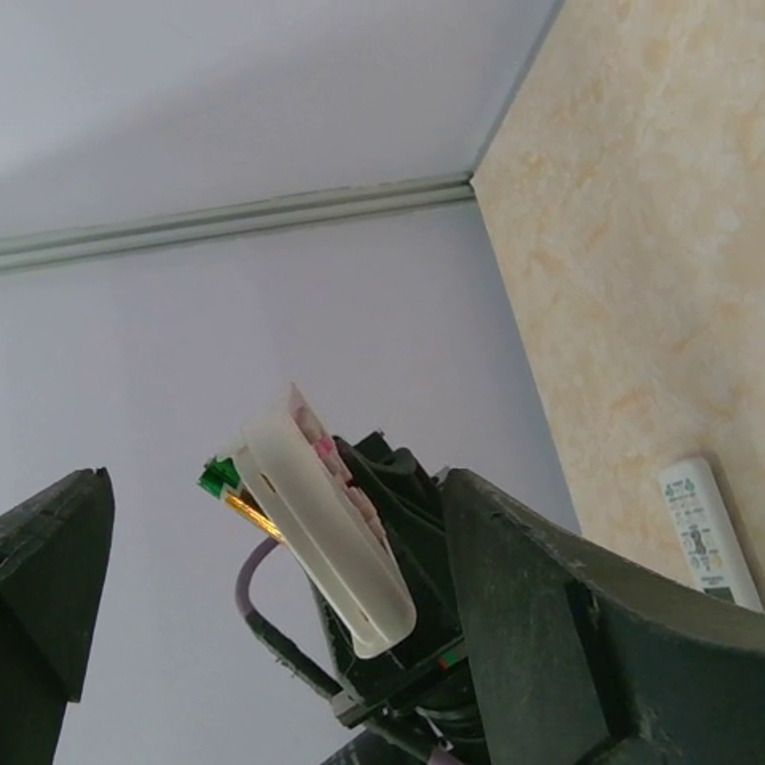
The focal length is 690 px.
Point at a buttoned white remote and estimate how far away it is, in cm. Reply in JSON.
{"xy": [687, 486], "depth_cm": 49.7}
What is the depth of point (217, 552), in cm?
74.3
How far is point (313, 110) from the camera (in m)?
0.70
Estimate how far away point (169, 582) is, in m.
0.73
